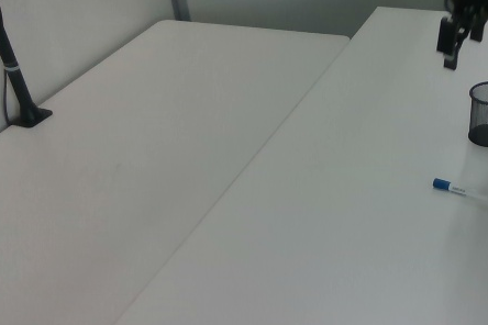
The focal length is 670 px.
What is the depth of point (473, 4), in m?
1.015
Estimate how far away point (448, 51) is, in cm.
104.5
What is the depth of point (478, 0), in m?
1.009
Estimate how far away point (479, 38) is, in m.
1.143
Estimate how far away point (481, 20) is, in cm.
111.7
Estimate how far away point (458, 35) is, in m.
1.056
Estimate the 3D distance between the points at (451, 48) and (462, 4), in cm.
6.7
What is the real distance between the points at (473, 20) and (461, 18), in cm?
2.5
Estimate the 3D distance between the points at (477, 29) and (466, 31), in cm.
9.3
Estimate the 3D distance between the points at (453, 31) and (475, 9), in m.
0.067
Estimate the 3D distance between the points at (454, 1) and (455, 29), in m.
0.045
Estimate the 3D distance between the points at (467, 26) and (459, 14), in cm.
2.7
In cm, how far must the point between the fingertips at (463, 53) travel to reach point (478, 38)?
4.4
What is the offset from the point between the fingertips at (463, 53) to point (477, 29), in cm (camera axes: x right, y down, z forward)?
2.5, -4.2, 0.6
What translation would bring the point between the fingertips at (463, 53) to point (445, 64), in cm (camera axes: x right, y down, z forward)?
-3.6, 2.5, -3.7
